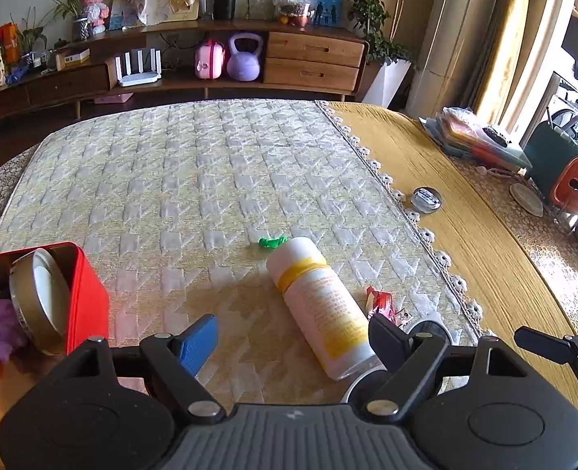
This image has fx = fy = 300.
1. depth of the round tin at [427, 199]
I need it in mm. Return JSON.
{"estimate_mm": 352}
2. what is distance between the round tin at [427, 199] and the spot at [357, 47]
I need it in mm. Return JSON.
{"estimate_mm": 1368}
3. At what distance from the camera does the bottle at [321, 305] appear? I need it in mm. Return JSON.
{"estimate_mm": 203}
